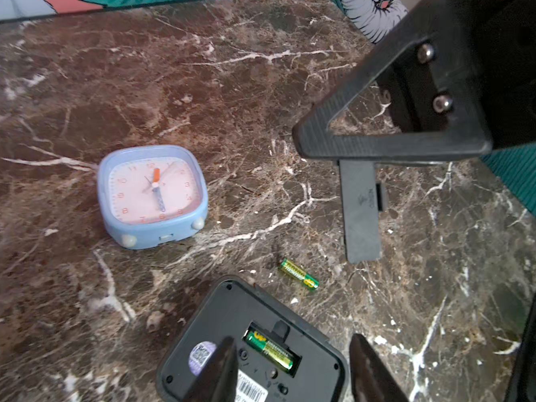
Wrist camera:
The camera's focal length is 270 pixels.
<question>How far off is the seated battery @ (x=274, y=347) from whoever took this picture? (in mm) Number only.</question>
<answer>241</answer>
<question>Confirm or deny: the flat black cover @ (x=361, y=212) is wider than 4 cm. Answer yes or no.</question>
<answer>No</answer>
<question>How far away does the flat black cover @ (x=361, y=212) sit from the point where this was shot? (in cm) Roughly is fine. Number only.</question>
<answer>13</answer>
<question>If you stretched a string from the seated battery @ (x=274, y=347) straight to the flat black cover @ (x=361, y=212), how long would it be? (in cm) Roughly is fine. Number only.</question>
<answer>17</answer>
